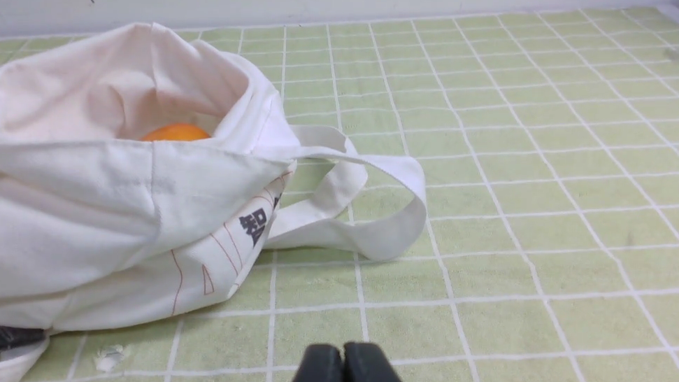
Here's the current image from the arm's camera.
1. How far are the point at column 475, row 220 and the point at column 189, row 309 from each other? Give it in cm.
19.0
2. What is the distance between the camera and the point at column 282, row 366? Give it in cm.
30.1
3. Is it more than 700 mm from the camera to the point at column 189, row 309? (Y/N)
N
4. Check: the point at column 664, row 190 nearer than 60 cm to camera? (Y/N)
Y
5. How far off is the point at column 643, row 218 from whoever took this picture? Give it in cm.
40.9
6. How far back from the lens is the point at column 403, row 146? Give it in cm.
49.2
